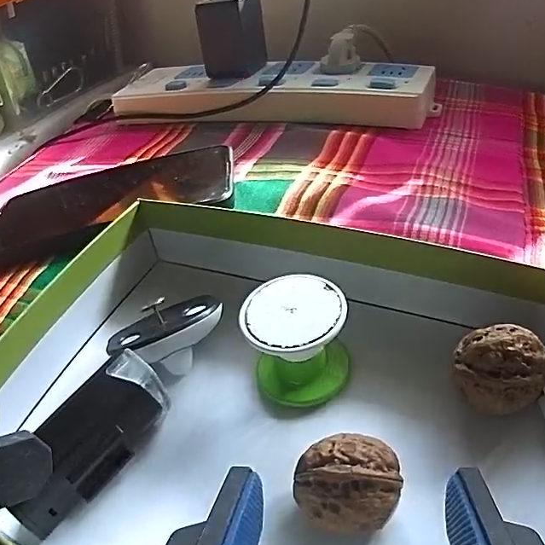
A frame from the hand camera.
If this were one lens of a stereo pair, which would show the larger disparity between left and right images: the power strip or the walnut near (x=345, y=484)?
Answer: the walnut
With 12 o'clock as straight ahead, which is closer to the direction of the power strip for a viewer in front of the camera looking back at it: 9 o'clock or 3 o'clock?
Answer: 9 o'clock
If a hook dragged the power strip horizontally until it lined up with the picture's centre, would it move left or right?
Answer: left
